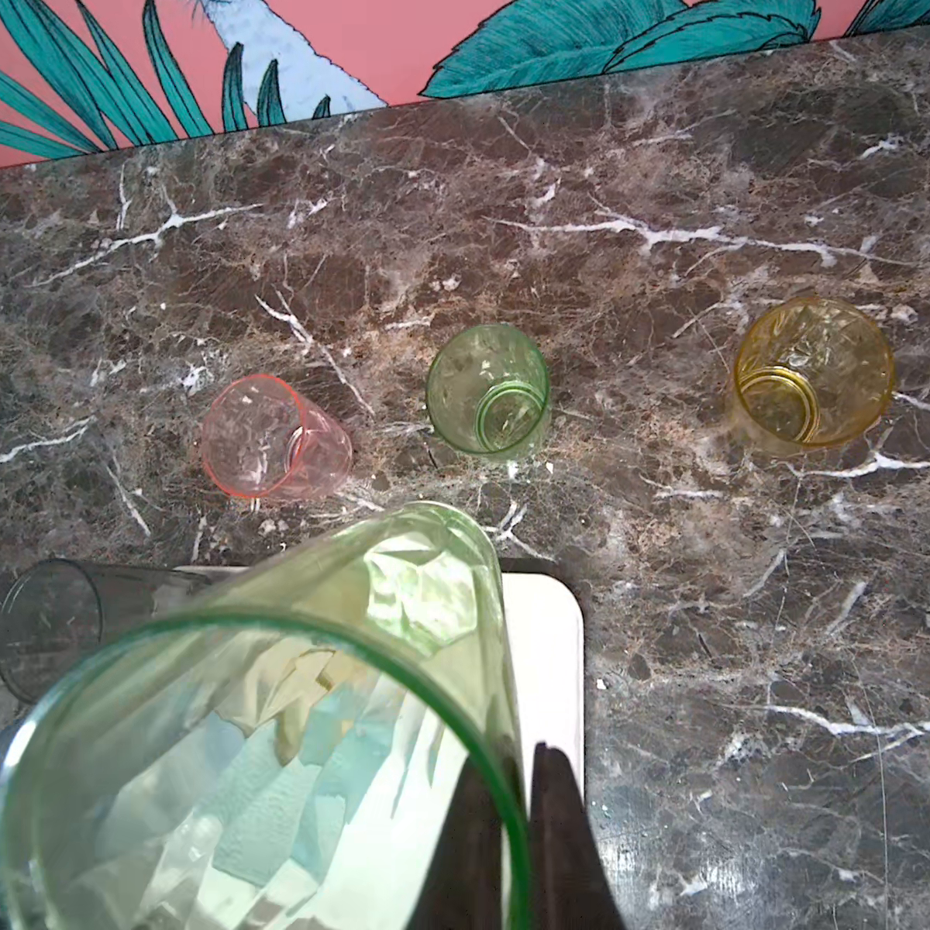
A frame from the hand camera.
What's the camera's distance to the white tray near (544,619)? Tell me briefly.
Close to 397 mm.
